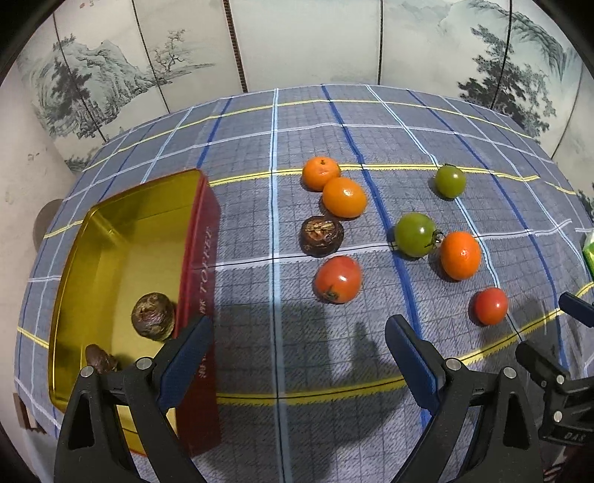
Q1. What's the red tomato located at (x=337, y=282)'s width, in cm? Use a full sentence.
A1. In reality, the red tomato located at (x=337, y=282) is 3 cm wide.

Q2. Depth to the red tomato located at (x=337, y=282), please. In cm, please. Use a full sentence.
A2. The distance between the camera and the red tomato located at (x=337, y=282) comes out to 15 cm.

